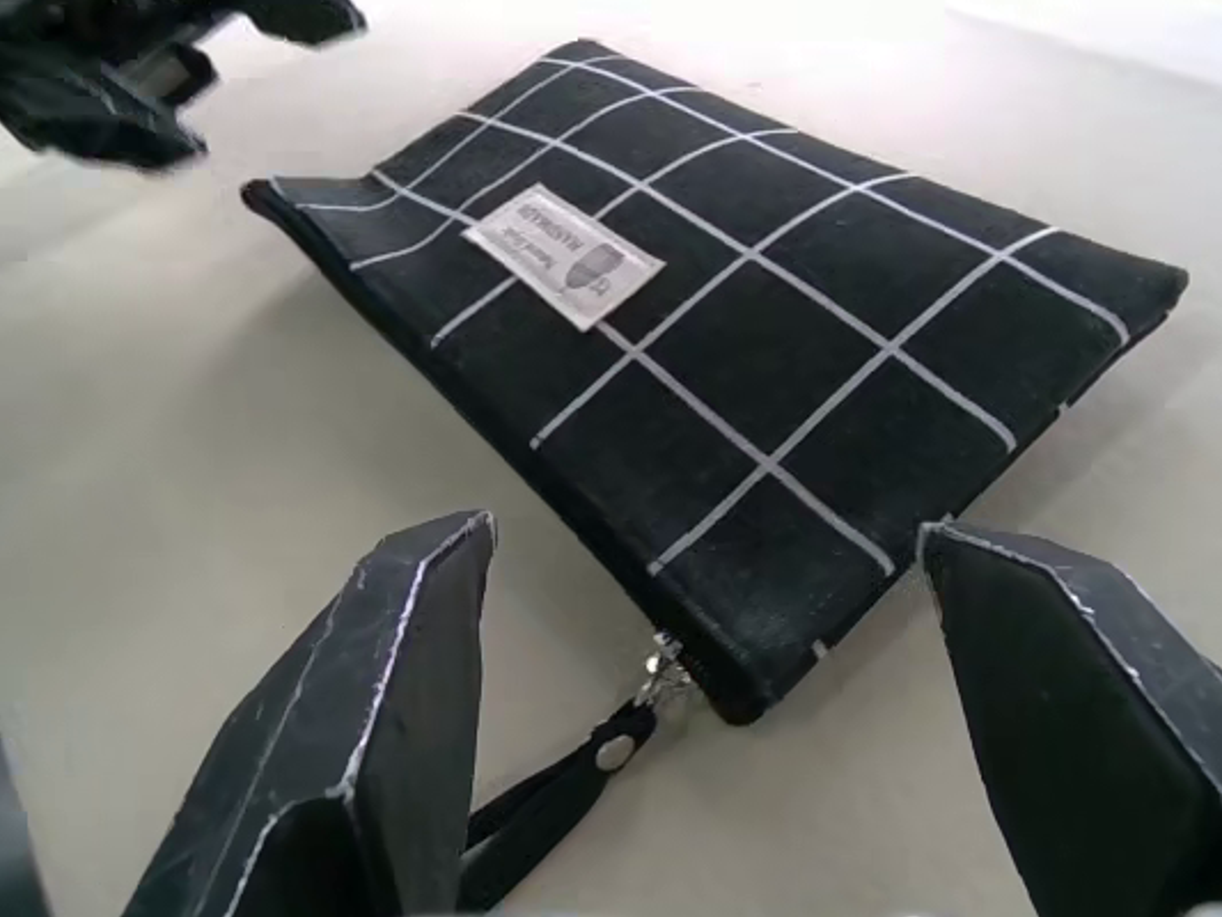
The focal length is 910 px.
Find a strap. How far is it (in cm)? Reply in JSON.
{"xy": [526, 821], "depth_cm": 15.3}
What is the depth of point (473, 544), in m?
0.09
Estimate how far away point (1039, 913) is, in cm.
7.4
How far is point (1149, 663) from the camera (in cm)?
6.6
